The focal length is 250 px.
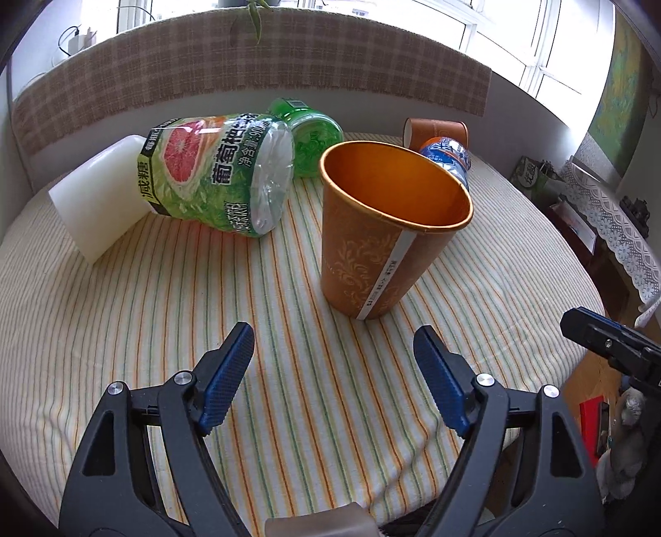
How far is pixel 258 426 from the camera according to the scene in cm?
9.9

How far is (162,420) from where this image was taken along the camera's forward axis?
1.92 inches

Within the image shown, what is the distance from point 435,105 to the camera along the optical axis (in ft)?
1.260

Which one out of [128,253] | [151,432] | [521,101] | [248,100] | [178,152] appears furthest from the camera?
[521,101]

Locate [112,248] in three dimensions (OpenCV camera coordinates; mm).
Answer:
(-175, -11, 148)

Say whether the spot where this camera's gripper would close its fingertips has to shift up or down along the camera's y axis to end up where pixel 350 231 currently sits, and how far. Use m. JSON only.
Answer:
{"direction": "up", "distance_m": 0.046}

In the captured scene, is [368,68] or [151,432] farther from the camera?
[368,68]

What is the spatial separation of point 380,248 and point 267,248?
0.101m

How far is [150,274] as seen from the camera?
0.141 m

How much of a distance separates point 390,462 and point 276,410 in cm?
6.2

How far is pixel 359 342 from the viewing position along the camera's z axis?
138mm

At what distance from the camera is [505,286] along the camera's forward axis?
0.605 ft

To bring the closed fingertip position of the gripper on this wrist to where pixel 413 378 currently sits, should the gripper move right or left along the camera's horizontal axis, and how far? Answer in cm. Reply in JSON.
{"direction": "right", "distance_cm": 4.6}

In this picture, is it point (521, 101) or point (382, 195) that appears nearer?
point (382, 195)

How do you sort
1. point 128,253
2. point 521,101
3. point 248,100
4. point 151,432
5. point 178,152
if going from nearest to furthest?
point 151,432 < point 178,152 < point 128,253 < point 248,100 < point 521,101

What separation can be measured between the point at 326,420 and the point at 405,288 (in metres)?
0.077

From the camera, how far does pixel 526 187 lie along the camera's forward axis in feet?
1.871

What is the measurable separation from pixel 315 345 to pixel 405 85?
0.426m

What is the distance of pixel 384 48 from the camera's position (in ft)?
0.933

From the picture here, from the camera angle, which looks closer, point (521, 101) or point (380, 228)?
point (380, 228)

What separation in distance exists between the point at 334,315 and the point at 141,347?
11.8 cm

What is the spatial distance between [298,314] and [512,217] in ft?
0.988

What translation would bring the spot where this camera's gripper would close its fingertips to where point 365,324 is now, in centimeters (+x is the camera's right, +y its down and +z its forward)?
(2.0, 0.2, 1.6)

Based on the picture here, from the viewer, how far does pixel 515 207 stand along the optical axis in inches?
11.55

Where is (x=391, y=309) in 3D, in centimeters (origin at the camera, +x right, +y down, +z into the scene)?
(3.6, 2.9, 15.0)

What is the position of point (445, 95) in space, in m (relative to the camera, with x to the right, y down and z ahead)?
(0.214, -0.314, 0.368)

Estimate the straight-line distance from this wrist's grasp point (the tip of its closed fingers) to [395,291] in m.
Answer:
0.039
